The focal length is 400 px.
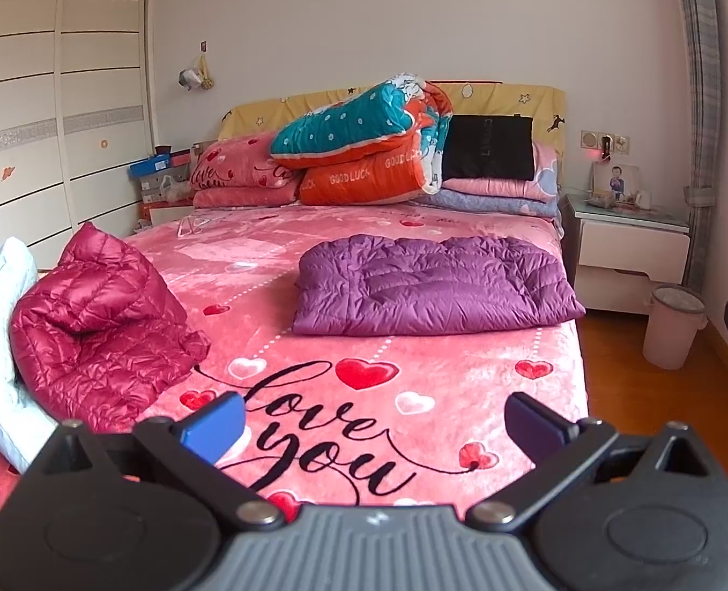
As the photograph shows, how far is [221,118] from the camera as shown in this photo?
2147 millimetres

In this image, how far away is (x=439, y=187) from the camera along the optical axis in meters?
1.38

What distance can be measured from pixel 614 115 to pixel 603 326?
3.111 feet

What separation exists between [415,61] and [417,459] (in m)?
1.81

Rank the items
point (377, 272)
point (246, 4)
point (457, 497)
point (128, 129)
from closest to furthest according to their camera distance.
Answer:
1. point (457, 497)
2. point (377, 272)
3. point (246, 4)
4. point (128, 129)

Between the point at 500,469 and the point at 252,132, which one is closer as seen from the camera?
the point at 500,469

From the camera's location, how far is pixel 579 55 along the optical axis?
1.35m

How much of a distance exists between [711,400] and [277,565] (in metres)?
1.50

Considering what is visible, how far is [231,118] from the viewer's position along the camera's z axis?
207.2cm

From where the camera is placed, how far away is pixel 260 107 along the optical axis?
1996 mm

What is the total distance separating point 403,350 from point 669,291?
1.17 metres

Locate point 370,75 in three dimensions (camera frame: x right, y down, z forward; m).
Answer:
(0.023, -1.086, 1.758)

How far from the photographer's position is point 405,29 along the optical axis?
62.73 inches

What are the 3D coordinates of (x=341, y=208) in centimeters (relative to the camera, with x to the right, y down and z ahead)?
(-8.7, -32.7, 148.2)

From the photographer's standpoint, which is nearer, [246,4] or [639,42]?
[639,42]

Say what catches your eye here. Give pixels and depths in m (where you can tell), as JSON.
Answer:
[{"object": "wardrobe", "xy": [47, 130]}, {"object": "pink bin", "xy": [671, 326], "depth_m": 1.042}, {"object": "white nightstand", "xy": [631, 248], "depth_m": 1.248}, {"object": "pink bed", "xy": [326, 387], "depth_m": 0.504}]

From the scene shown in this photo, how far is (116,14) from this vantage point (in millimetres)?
1814

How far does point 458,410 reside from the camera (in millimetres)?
447
